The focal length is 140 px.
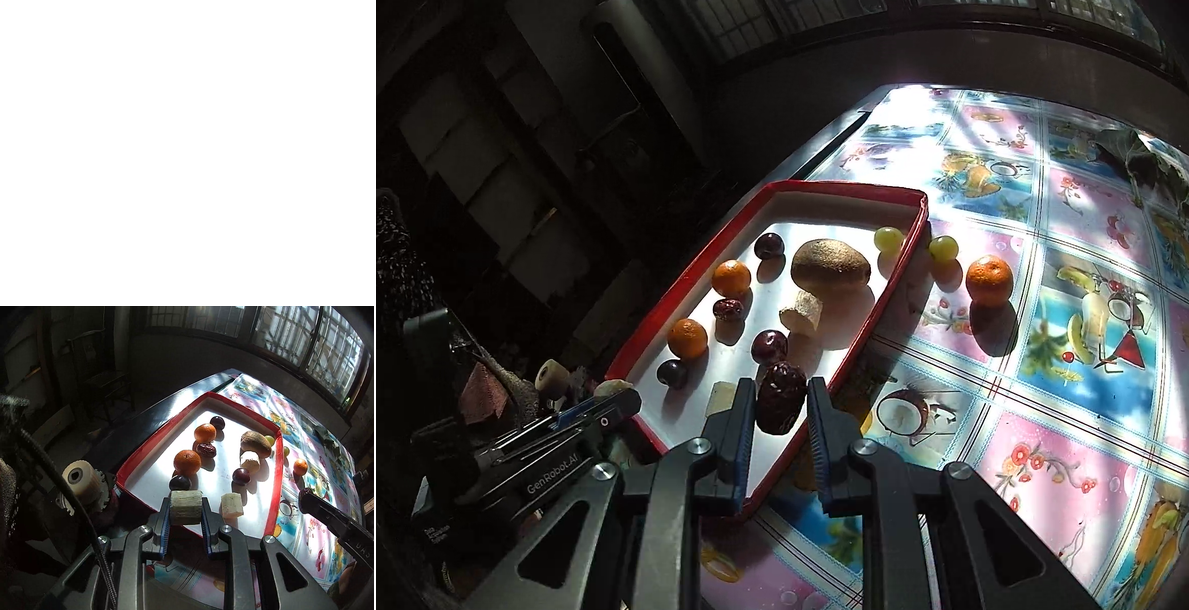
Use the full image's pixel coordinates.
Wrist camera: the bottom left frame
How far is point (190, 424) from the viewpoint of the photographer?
27.5cm

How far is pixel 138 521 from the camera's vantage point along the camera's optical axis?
0.529ft

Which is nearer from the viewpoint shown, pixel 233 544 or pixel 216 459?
pixel 233 544

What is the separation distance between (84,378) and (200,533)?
5.247 ft

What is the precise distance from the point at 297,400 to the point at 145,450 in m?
1.447

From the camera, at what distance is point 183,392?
13.77 inches

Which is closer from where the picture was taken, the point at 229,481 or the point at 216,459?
the point at 229,481

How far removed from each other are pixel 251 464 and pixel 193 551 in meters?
0.152

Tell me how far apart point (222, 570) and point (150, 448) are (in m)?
0.195

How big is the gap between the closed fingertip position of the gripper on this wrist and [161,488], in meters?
0.067

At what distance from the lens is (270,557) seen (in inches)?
2.01

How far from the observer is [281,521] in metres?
0.182

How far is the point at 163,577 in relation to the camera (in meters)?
0.125

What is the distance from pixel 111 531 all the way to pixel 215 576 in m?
0.137

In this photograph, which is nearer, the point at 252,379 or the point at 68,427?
the point at 252,379

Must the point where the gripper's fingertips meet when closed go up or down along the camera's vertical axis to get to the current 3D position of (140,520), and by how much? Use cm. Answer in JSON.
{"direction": "down", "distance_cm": 3.4}

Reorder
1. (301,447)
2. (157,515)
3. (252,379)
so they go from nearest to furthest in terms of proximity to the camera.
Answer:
(157,515) < (301,447) < (252,379)

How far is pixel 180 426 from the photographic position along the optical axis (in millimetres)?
263

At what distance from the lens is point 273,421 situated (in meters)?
0.354

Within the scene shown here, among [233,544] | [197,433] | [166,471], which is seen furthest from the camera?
[197,433]

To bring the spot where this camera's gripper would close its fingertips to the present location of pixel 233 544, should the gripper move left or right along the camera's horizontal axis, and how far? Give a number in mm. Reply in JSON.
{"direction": "right", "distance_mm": 26}

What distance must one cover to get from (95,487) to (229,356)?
1.457m

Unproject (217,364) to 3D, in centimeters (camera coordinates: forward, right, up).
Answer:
(113.9, 30.8, 97.0)

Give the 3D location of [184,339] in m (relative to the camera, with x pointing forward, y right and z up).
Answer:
(1.071, -0.014, 1.275)

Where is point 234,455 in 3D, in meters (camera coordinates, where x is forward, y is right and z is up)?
(0.243, 0.086, 0.015)

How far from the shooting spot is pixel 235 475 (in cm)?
19.8

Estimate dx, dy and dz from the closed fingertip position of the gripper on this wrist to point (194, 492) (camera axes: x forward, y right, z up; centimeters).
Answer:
(-1.6, 0.8, 1.2)
